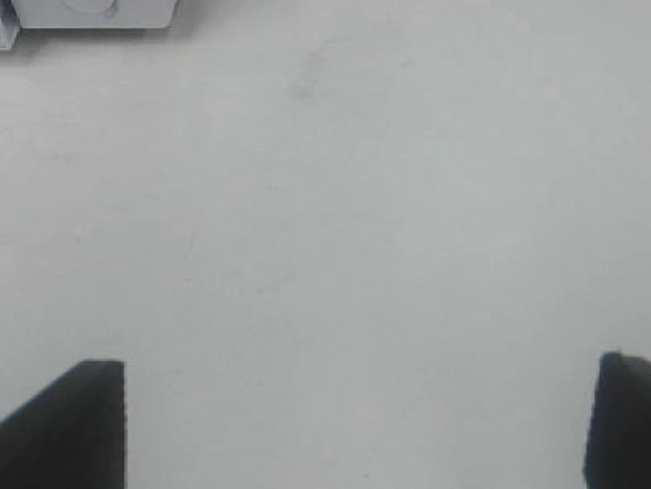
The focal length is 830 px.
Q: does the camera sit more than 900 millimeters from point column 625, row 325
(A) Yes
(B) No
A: (B) No
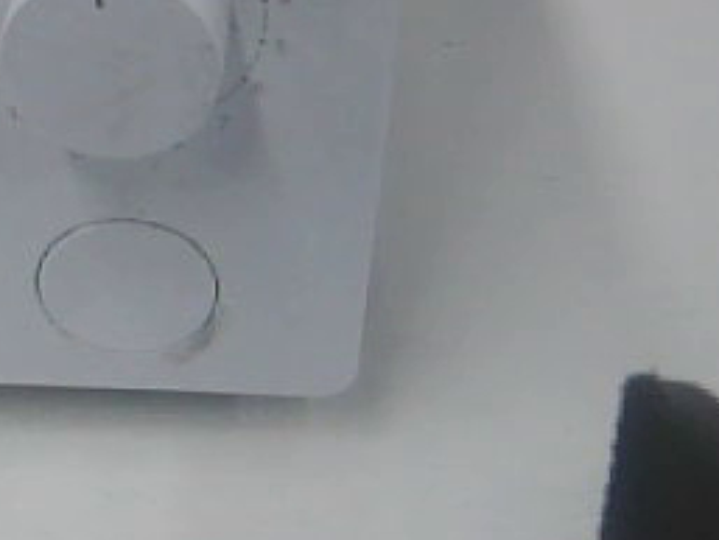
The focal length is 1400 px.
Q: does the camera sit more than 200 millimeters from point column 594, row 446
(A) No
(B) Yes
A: (B) Yes
